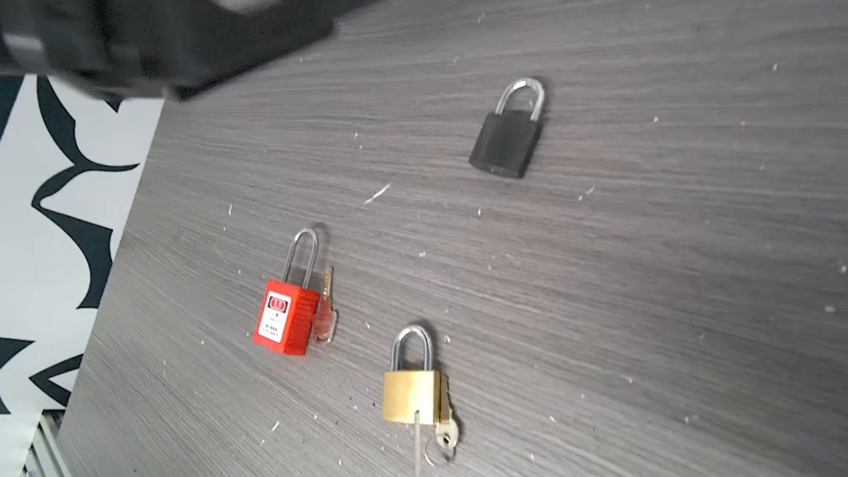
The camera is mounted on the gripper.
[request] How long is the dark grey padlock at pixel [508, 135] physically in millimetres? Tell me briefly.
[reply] Estimated 58 millimeters.
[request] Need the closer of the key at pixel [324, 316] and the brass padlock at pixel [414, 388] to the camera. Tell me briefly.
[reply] The brass padlock is closer to the camera.
